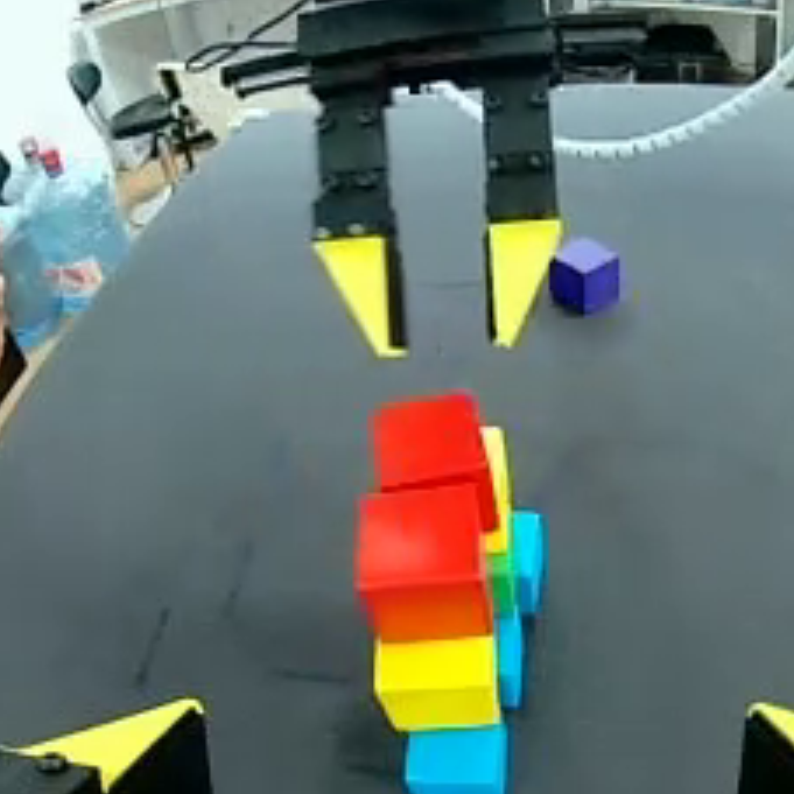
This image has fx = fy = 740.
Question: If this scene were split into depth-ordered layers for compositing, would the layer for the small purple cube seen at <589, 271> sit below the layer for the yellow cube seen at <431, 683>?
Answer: yes

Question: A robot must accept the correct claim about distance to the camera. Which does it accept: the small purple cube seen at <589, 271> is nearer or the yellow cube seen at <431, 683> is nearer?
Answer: the yellow cube is nearer

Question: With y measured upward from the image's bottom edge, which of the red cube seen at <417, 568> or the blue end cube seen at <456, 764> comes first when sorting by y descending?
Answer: the red cube

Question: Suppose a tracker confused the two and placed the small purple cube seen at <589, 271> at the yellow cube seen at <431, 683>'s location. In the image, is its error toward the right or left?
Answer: left

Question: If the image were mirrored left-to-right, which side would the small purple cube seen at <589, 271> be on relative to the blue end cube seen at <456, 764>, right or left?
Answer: left

